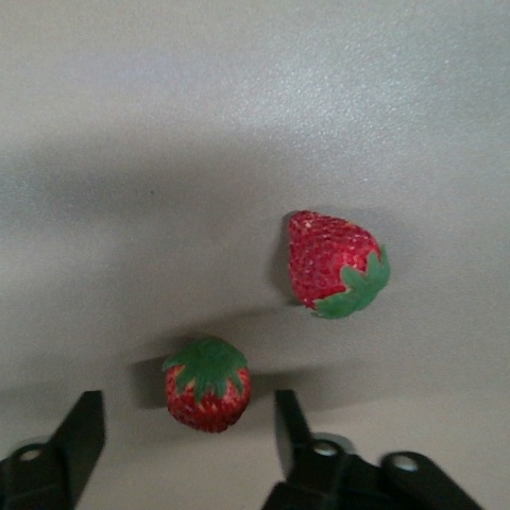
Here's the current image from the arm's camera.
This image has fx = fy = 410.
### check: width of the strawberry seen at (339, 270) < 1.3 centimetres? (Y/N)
N

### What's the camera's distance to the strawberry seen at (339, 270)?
Around 0.124 metres

